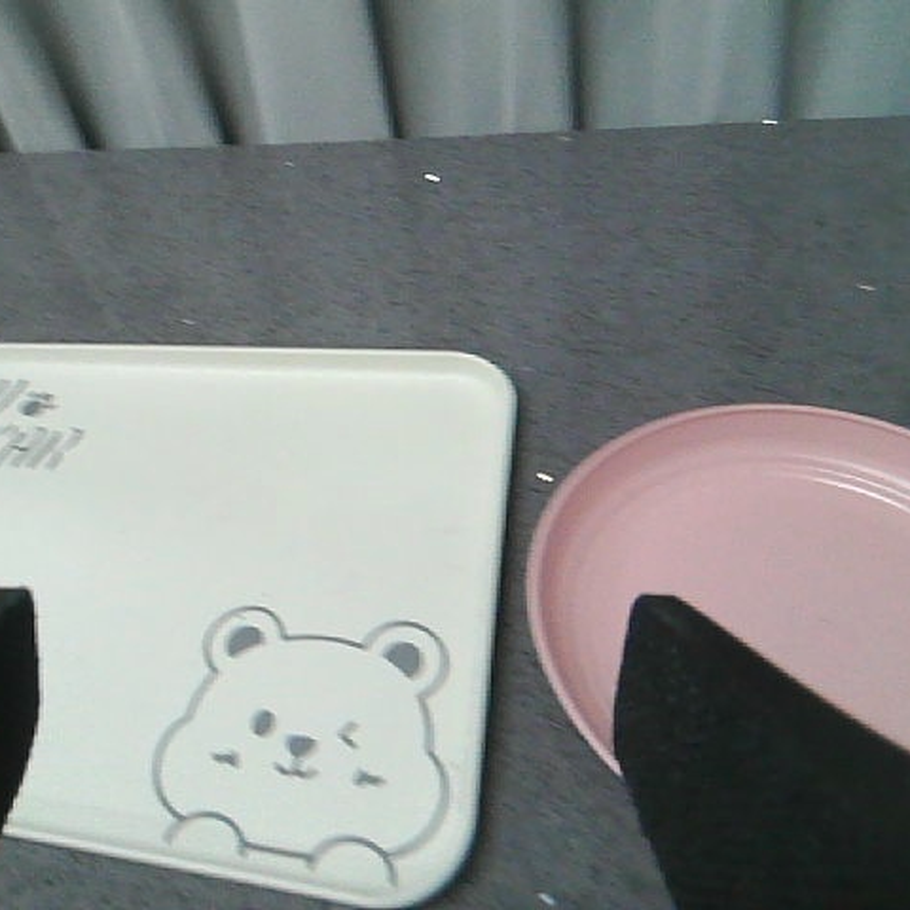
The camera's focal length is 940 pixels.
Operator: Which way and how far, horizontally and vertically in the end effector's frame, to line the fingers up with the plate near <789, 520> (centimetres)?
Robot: Move 19.2 centimetres right and 10.8 centimetres down.
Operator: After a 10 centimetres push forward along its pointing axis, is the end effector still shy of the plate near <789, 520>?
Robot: yes
